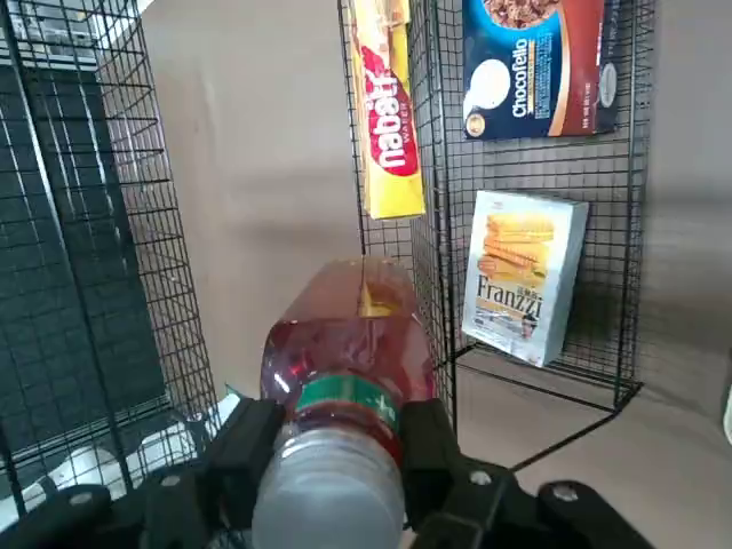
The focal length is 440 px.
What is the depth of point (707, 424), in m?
0.376
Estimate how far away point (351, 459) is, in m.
0.101
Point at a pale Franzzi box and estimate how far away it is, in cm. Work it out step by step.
Pixel: (526, 276)
Edges: (510, 354), (533, 196)
Size in the image = sqrt((533 - 510)^2 + (354 - 196)^2) = 160 px
Physical size: about 15.8 cm
Distance = focal length * physical size / size in the image = 440 * 15.8 / 160 = 43.5 cm
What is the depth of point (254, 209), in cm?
86.7
